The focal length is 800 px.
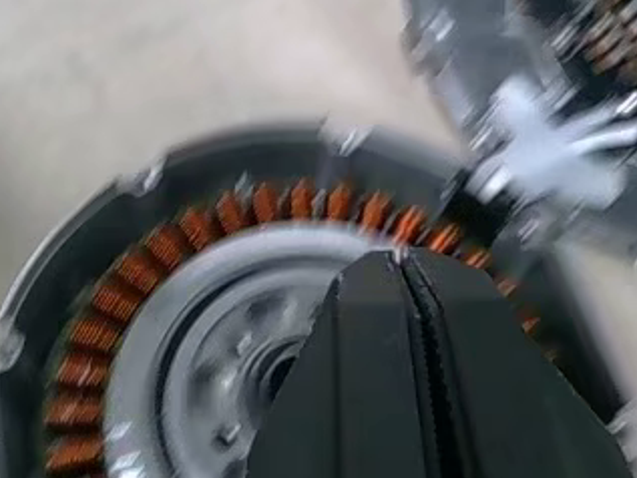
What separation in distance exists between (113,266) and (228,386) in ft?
0.09

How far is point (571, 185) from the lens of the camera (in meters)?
0.13

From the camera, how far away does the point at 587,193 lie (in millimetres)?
129

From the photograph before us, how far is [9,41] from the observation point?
173 mm

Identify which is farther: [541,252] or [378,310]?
[541,252]

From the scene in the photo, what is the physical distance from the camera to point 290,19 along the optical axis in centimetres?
18.4

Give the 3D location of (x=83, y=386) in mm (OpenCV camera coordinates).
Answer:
(-36, 22, 122)

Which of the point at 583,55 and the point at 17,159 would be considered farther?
the point at 17,159

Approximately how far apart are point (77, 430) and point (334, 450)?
0.07 metres

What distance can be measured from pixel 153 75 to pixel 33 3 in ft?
0.12

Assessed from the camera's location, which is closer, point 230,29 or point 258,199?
point 258,199

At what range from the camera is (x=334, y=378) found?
0.07 m

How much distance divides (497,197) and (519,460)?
0.08m

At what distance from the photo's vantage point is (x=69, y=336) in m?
0.12

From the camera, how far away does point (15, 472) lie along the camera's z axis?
0.11 m

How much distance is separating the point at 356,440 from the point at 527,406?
15 millimetres

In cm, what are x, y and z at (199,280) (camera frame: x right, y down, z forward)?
(-1.9, 0.7, 13.0)

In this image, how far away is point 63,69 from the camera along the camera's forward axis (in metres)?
0.17

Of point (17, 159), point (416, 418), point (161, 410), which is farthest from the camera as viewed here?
point (17, 159)

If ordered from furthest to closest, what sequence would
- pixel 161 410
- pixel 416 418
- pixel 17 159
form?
pixel 17 159 → pixel 161 410 → pixel 416 418

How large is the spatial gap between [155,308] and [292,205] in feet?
0.10

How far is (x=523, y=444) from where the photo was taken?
6.4 centimetres

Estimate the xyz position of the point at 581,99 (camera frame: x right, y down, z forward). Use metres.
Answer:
(0.042, -0.022, 0.125)
